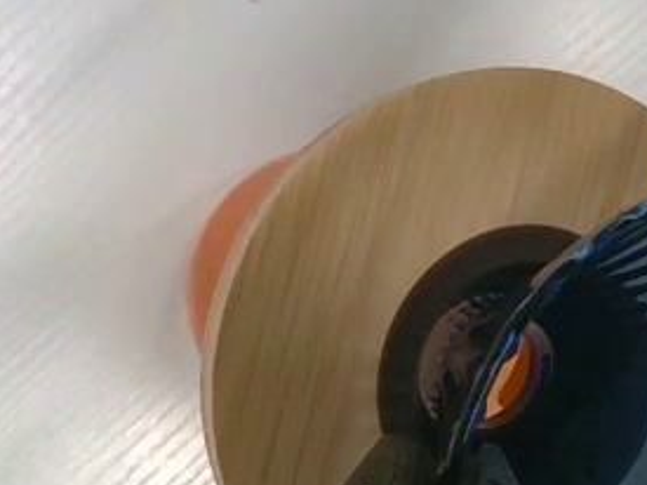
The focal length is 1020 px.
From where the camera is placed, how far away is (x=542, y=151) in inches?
7.53

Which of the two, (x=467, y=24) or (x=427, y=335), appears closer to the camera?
(x=427, y=335)

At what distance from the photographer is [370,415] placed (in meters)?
0.184

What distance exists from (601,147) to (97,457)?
7.39 inches

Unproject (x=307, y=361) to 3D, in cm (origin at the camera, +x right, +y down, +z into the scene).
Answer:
(-0.3, 2.1, 18.2)

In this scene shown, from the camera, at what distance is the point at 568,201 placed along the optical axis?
0.631 feet

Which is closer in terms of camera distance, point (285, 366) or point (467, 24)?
point (285, 366)

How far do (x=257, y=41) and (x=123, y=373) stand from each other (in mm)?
107

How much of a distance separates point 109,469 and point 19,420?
0.029 m

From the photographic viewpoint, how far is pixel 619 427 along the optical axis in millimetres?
193

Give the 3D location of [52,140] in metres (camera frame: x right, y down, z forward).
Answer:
(-0.075, -0.028, 0.307)

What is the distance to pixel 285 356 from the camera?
0.181 metres

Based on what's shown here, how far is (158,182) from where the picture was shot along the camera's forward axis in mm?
315

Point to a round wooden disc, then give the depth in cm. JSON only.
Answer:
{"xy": [344, 264], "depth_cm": 18.3}

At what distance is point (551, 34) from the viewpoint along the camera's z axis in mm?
348

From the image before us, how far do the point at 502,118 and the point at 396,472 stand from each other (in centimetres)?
8.7

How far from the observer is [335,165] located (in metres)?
0.183
